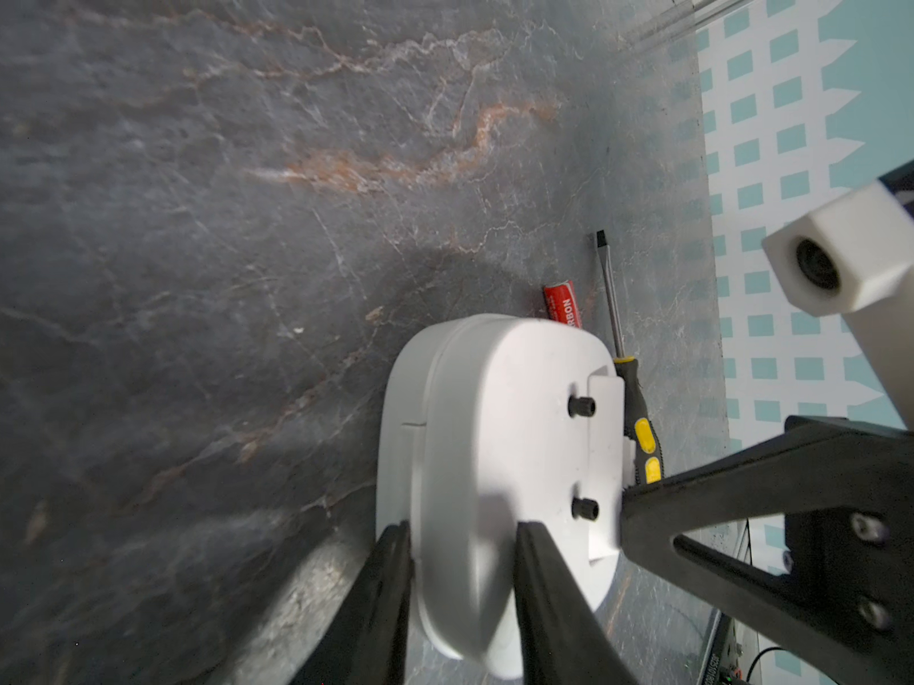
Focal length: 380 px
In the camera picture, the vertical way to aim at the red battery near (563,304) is up.
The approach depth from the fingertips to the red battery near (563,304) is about 108 millimeters.
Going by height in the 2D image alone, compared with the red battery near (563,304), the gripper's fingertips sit lower.
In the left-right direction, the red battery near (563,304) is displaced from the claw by 51 millimeters to the right.
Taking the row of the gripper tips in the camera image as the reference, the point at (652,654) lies below it.
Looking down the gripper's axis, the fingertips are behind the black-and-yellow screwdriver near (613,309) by 153 millimeters.
